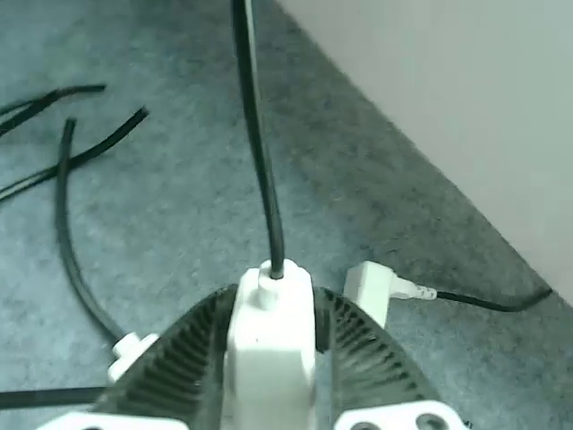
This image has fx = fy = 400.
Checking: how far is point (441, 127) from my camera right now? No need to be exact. 308 millimetres
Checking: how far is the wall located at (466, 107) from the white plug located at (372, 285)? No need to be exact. 143 millimetres
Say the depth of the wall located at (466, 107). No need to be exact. 284 millimetres
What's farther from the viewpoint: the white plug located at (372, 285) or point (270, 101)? point (270, 101)
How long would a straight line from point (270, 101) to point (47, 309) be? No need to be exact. 193 millimetres
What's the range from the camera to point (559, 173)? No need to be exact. 272 millimetres
